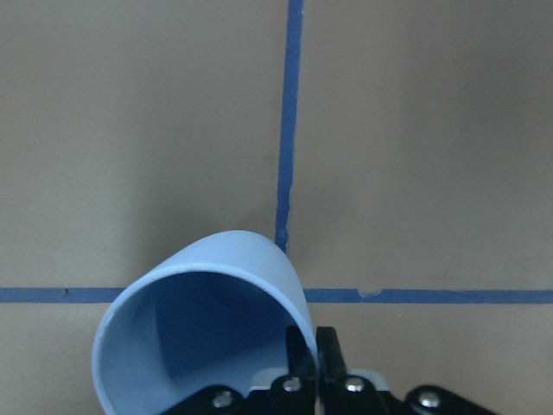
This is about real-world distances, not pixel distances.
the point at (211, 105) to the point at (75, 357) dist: 18.9 centimeters
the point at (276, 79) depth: 26.1 centimeters
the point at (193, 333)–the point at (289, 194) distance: 10.6 centimeters
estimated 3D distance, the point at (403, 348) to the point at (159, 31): 26.7 centimeters
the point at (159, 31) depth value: 25.3 centimeters
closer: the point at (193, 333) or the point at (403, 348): the point at (193, 333)
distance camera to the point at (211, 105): 25.9 centimeters
